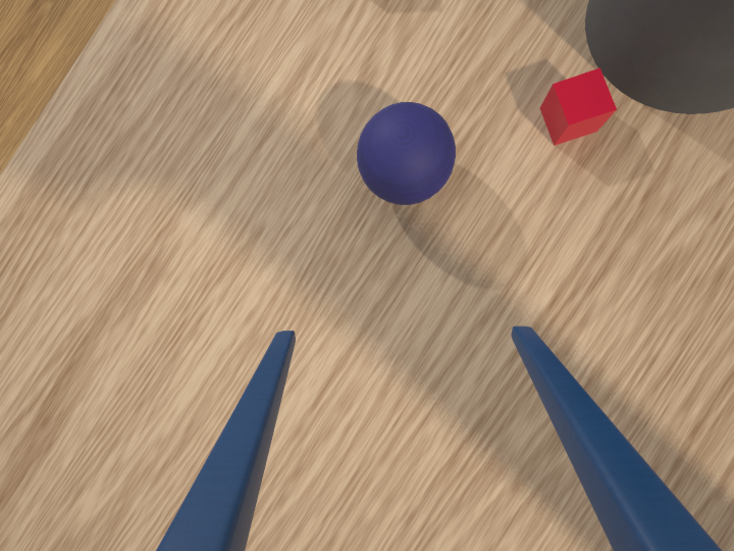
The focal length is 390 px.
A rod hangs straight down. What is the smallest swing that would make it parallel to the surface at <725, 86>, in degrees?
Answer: 2
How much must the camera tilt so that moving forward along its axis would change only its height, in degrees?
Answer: 11
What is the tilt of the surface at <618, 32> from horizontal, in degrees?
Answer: 88
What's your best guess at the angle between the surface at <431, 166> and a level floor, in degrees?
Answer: 49
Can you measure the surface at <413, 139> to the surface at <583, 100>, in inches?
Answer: 4
